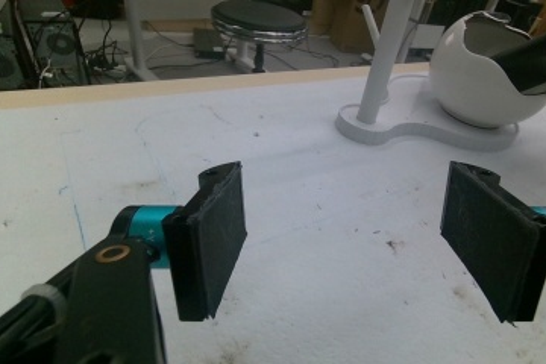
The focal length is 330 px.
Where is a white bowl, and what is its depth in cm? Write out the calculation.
Location: (476, 94)
Endpoints: (456, 23), (515, 122)
Span in pixels = √((515 - 456)² + (122 - 23)²) = 115 px
Actual span ≈ 12.2 cm
Distance from the camera = focal length × actual span / span in pixels = 330 × 12.2 / 115 = 35.0 cm
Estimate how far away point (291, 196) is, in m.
0.25
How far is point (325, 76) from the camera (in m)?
0.45
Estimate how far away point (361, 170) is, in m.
0.29
